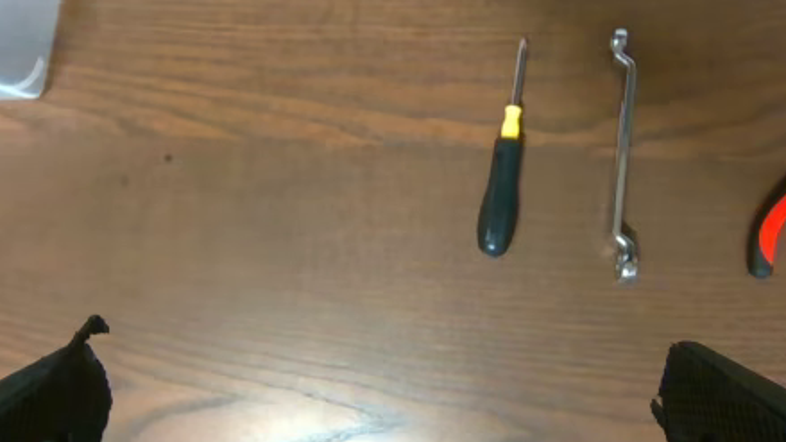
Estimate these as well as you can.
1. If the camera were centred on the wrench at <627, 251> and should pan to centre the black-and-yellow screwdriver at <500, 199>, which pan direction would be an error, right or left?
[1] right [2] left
1
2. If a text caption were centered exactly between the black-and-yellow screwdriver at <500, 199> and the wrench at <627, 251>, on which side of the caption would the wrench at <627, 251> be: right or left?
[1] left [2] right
2
